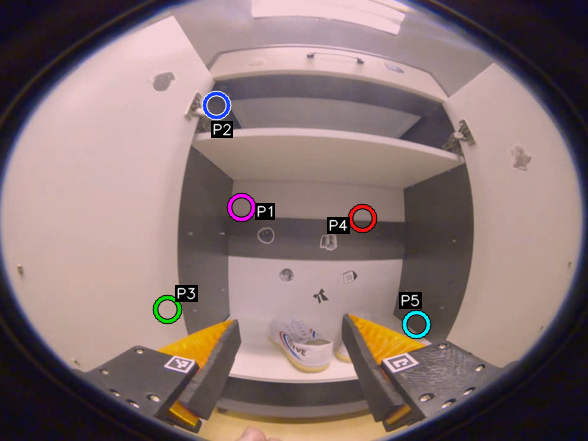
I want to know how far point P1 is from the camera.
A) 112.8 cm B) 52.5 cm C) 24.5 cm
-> B
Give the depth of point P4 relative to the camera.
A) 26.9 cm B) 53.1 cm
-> B
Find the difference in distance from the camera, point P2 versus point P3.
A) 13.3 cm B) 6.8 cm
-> A
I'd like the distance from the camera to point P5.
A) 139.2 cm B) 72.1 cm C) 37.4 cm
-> C
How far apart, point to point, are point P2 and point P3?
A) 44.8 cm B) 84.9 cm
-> A
